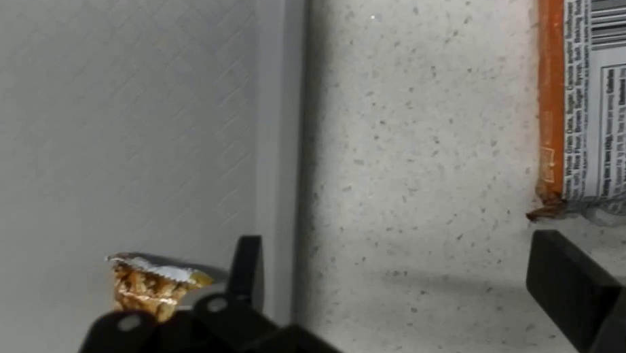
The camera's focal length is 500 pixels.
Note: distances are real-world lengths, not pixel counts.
As the crow flies, the spot at pixel (132,154) to the spot at pixel (452,247) is 155 millimeters.
The range from the camera to the spot at pixel (179,14) is 212 millimeters.
The spot at pixel (67,55) sits 218 millimeters from the camera.
In the comparison between the spot at pixel (290,5) and the spot at pixel (132,154), the closer to the camera is the spot at pixel (290,5).
The 3D distance between the spot at pixel (305,160) and the spot at pixel (432,144) comes to 57 millimeters.
The direct distance between the spot at pixel (67,55) and the spot at pixel (290,5) works out to 102 millimeters.
The photo places the spot at pixel (305,160) at a depth of 228 millimeters.
